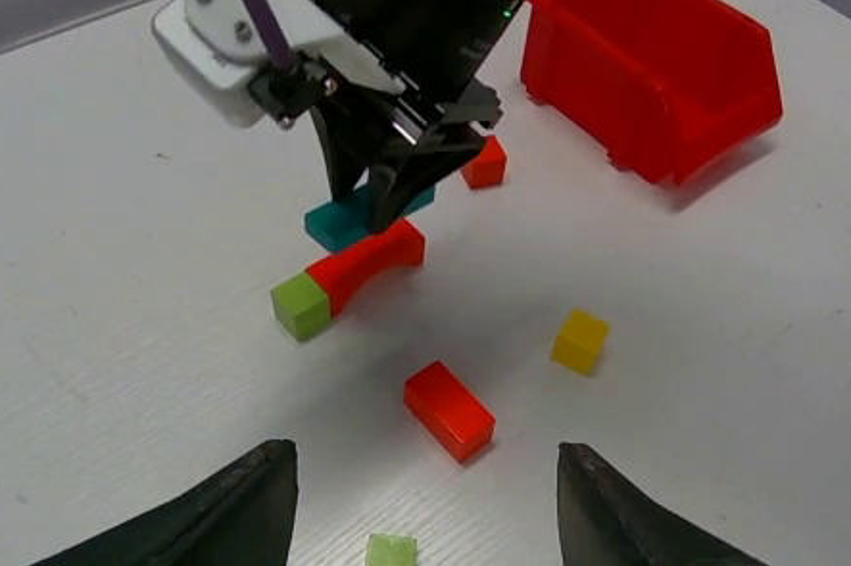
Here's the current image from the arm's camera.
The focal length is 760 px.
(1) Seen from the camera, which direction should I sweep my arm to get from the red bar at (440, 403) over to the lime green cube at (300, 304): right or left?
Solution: left
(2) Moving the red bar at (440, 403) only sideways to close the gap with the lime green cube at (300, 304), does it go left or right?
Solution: left
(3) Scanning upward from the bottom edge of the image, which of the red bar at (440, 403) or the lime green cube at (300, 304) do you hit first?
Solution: the red bar
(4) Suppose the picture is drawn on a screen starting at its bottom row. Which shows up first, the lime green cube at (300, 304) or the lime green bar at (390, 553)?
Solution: the lime green bar
